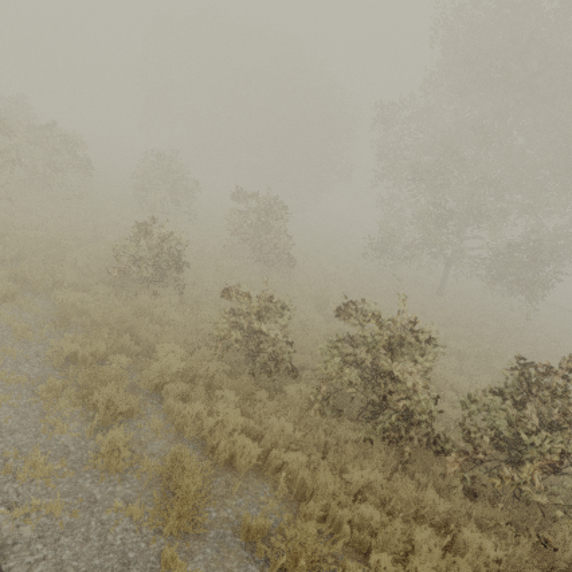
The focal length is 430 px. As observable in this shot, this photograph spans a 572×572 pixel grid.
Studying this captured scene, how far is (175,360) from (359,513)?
4305mm

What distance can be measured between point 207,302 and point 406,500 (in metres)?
7.53

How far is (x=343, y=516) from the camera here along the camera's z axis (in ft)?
20.4

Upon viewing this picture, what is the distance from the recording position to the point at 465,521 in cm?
694

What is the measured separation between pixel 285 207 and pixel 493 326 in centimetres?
1370

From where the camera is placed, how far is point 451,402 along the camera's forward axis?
39.5 feet

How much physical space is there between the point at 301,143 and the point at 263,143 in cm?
1056

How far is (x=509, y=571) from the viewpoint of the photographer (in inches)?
249

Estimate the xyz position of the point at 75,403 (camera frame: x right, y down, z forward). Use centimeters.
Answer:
(-339, 192, 724)

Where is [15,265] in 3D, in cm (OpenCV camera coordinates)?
(-729, -55, 1226)

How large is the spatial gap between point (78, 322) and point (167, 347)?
8.26ft

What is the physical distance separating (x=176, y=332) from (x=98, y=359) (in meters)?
1.95

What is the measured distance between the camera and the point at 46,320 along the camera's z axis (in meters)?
9.71

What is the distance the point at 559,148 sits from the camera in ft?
74.5

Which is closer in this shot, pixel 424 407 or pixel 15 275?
pixel 424 407

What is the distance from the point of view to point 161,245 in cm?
1306

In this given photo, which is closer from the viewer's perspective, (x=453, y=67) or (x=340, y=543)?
(x=340, y=543)

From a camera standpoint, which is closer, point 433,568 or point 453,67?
point 433,568

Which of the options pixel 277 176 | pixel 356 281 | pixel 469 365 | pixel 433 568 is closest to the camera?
pixel 433 568

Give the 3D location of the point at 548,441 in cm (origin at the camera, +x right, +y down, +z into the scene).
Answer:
(437, 258, 678)

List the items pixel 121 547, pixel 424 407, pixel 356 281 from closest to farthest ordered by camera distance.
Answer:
1. pixel 121 547
2. pixel 424 407
3. pixel 356 281
